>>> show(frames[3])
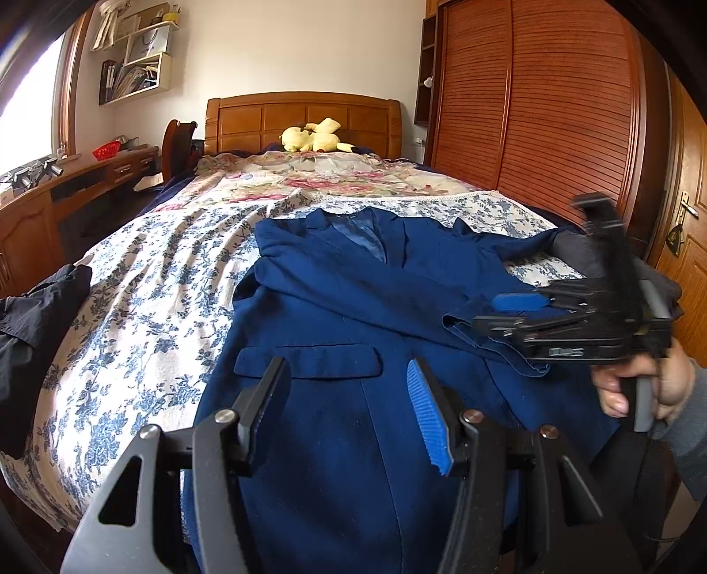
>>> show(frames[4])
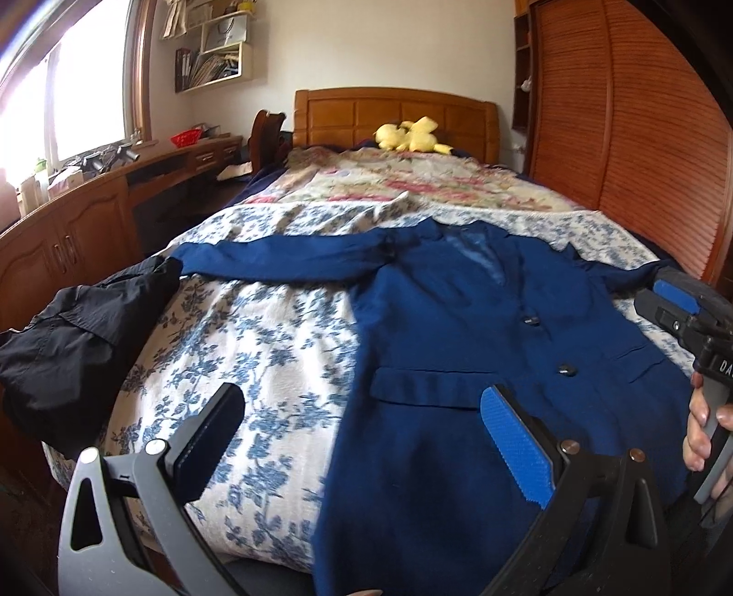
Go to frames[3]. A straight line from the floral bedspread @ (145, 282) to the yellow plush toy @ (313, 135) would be 158.3 cm long.
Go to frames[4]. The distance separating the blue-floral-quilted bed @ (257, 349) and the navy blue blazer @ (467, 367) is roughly 22.0 cm.
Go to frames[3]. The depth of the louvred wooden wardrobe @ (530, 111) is 78.8 cm.
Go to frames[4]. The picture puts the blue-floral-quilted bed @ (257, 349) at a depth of 28.8 cm.
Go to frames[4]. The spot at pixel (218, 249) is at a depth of 50.1 cm.
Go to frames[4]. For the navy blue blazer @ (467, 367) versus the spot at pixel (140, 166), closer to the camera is the navy blue blazer @ (467, 367).
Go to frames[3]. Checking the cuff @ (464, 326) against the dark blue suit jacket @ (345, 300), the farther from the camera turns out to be the dark blue suit jacket.
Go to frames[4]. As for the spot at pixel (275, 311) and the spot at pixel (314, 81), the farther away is the spot at pixel (314, 81).
